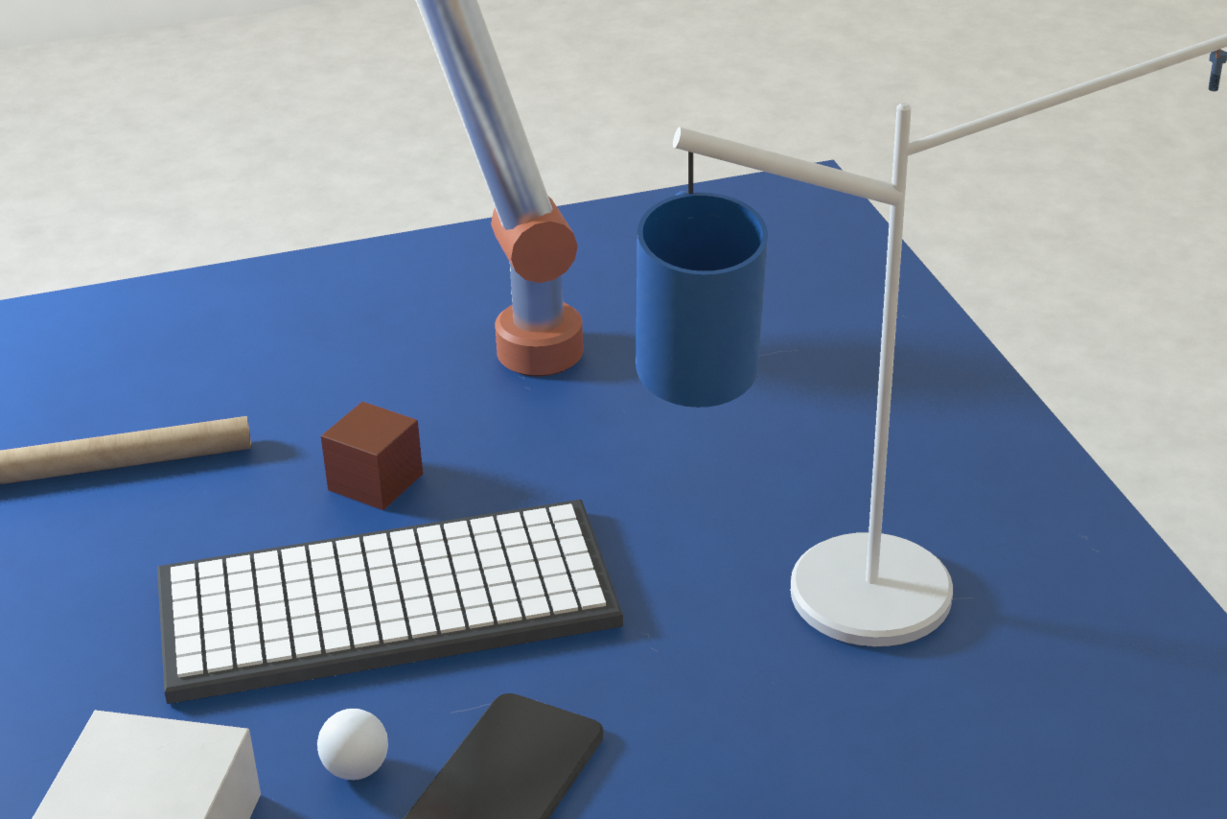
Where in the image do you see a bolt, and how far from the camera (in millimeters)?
(1216, 69), 1125 millimeters

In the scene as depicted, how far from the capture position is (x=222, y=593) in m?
1.320

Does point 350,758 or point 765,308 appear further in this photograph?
point 765,308

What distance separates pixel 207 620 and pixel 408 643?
13.7 centimetres

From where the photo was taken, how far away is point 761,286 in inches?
43.98

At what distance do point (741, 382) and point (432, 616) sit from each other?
0.937ft

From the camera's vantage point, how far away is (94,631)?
1.314 m

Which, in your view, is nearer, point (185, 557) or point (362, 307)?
point (185, 557)

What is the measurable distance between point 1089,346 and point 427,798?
2047 mm

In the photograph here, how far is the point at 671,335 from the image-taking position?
44.02 inches

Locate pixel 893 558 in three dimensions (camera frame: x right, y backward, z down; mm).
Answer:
(192, -1335, 102)

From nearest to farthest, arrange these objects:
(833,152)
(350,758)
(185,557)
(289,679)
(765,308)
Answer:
1. (350,758)
2. (289,679)
3. (185,557)
4. (765,308)
5. (833,152)

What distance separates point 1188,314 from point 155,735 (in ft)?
7.483

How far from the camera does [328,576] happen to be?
1.332 m

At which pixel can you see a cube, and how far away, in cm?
(372, 455), 138.9 cm

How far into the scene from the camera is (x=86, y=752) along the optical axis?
3.743 ft

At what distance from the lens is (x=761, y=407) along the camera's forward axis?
151.2cm

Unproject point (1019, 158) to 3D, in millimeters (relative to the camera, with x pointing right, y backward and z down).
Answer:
(732, -3514, -452)

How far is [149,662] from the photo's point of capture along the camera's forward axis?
128.7cm
